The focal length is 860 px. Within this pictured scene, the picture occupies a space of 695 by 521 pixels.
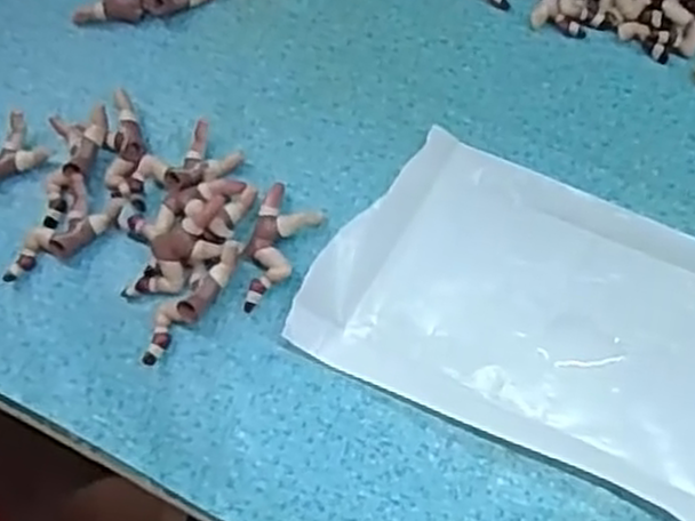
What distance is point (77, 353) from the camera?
0.40 metres

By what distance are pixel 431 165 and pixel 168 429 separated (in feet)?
0.53

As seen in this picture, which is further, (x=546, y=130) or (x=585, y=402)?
(x=546, y=130)

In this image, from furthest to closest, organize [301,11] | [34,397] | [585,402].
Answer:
[301,11], [34,397], [585,402]

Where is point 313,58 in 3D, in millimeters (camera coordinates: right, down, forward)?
(-17, -102, 431)

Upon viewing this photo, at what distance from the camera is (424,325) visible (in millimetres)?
378

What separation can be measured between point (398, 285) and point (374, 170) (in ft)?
0.20

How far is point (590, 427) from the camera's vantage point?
1.156 ft

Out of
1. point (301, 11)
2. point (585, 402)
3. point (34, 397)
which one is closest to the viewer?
point (585, 402)

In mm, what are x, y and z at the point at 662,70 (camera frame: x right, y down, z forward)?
(154, -93, 399)

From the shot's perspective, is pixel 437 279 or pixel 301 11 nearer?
pixel 437 279

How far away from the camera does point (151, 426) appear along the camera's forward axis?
0.38 meters

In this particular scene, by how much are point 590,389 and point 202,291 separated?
0.17 meters

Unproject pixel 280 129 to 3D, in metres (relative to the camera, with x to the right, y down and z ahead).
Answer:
(-0.032, -0.065, 0.423)

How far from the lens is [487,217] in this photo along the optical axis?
38.6 centimetres

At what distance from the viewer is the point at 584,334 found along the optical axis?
14.36 inches

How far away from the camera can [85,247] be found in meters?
0.41

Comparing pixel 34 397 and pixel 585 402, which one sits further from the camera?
pixel 34 397

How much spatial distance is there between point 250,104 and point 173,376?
13.6 centimetres

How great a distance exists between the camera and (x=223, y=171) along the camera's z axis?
0.41m

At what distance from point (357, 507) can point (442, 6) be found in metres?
0.25

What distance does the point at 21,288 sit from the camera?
41.3 centimetres

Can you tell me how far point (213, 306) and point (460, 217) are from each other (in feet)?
0.38
